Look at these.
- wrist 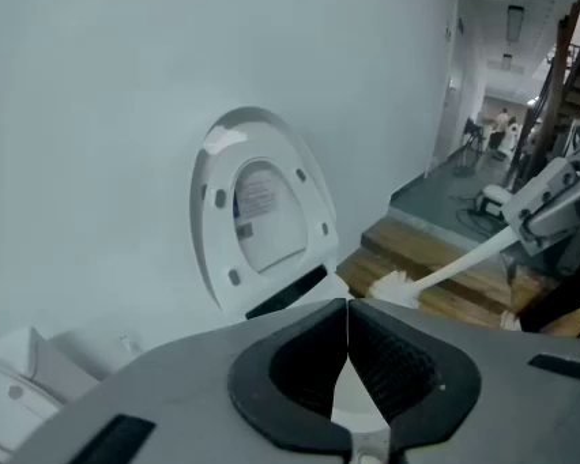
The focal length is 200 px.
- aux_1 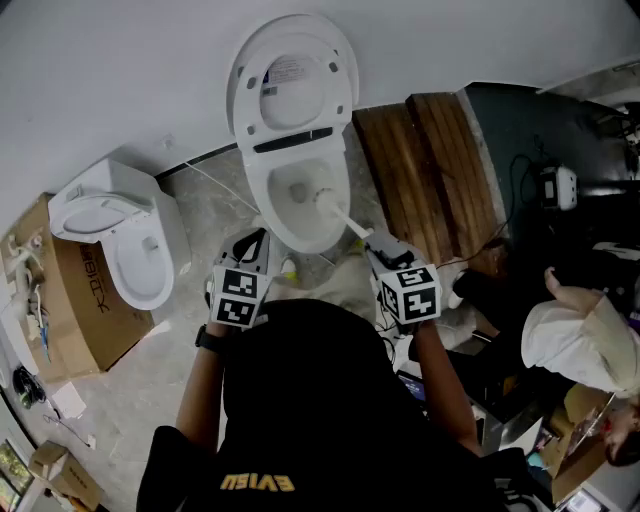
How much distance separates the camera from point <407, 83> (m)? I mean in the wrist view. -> around 0.926 m
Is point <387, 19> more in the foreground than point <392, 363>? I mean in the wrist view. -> nope
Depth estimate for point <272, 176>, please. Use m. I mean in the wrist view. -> around 0.580 m
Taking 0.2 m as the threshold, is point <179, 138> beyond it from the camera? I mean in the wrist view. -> yep
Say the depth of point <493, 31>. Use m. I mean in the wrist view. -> around 1.235 m
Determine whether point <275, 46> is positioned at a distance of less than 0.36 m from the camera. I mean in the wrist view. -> nope
